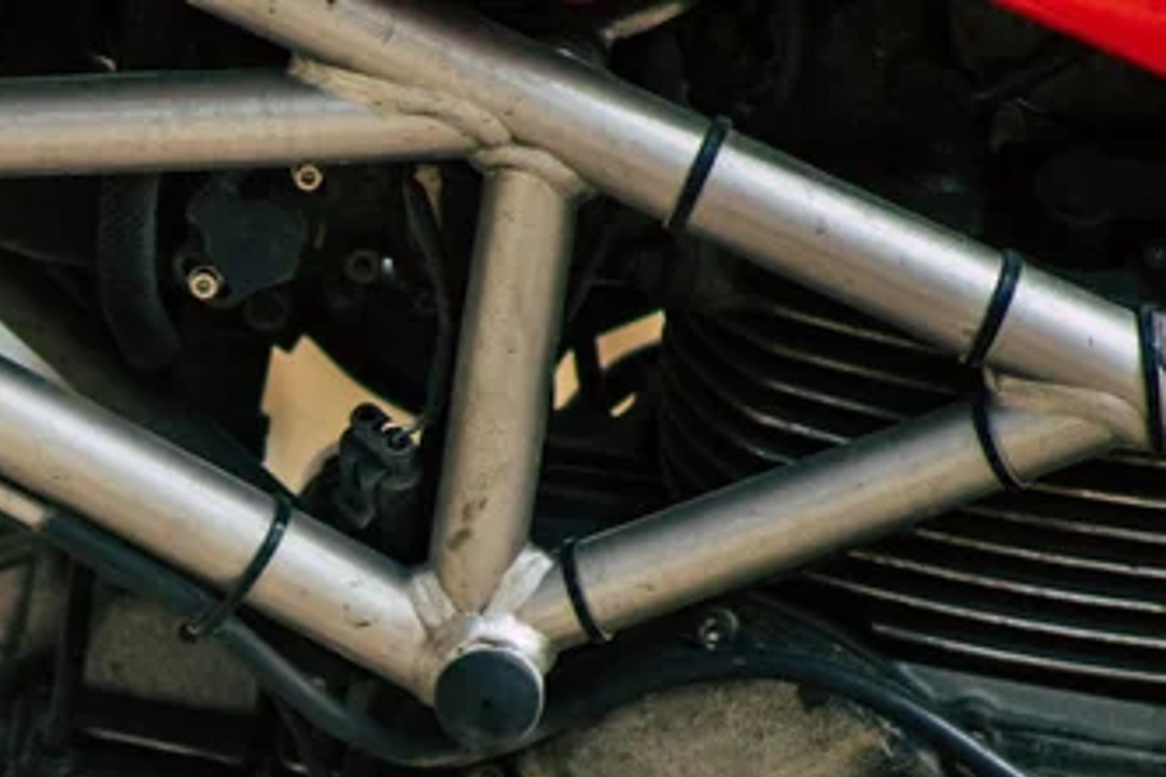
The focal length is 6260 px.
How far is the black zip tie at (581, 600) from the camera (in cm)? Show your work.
Edges: (563, 542), (598, 644)
Physical size ≈ 6.4 cm
Size in the image = √((598 − 563)² + (644 − 542)²) = 108 px
Depth = focal length × physical size ÷ size in the image = 6260 × 6.4 ÷ 108 = 371.0 cm
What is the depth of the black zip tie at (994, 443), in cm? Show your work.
Edges: (974, 390), (1015, 490)
Physical size ≈ 6.3 cm
Size in the image = √((1015 − 974)² + (490 − 390)²) = 108 px
Depth = focal length × physical size ÷ size in the image = 6260 × 6.3 ÷ 108 = 365.2 cm
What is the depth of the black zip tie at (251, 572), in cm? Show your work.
Edges: (293, 499), (186, 640)
Physical size ≈ 10.5 cm
Size in the image = √((293 − 186)² + (640 − 499)²) = 177 px
Depth = focal length × physical size ÷ size in the image = 6260 × 10.5 ÷ 177 = 371.4 cm
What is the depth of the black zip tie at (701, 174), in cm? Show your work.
Edges: (724, 119), (673, 230)
Physical size ≈ 6.9 cm
Size in the image = √((724 − 673)² + (230 − 119)²) = 122 px
Depth = focal length × physical size ÷ size in the image = 6260 × 6.9 ÷ 122 = 354.0 cm
